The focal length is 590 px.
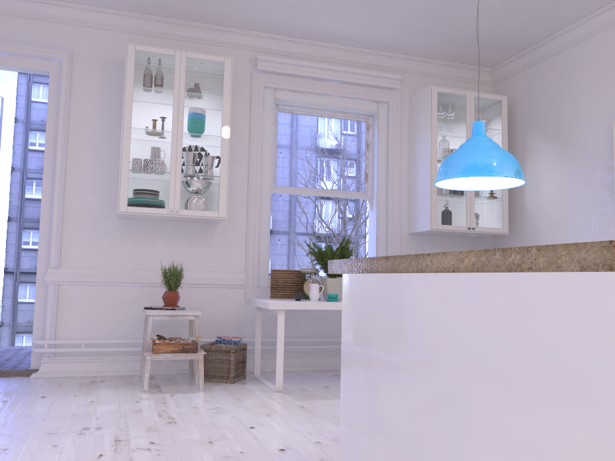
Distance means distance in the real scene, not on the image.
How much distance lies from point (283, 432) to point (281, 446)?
250mm

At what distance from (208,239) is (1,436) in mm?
2414

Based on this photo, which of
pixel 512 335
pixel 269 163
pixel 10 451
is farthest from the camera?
pixel 269 163

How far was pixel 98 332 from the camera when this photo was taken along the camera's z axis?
460 cm

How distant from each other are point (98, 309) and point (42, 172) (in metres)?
3.80

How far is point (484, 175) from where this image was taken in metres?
3.48

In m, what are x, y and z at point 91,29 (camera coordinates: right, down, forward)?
(-1.76, -1.64, 4.75)

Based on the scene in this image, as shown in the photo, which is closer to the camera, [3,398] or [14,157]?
[3,398]

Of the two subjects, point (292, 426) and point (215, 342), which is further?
point (215, 342)

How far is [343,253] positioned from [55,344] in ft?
7.57

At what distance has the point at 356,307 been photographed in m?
1.70

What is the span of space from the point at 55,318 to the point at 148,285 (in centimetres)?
73

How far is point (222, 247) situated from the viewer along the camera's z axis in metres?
4.96

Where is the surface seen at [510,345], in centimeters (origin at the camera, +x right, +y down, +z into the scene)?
(36, 20, 105)

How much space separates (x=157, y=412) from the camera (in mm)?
3360

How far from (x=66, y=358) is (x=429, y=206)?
10.6 feet

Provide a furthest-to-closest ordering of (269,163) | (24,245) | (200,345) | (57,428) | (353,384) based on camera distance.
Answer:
1. (24,245)
2. (269,163)
3. (200,345)
4. (57,428)
5. (353,384)

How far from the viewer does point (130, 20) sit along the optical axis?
4830 millimetres

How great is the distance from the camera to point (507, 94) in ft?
18.8

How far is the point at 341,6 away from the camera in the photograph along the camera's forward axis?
4614 millimetres

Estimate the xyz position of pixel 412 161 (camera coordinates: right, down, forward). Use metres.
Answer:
(0.98, -0.65, 5.53)

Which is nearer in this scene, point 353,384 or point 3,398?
point 353,384

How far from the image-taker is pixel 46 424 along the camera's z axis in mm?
3018
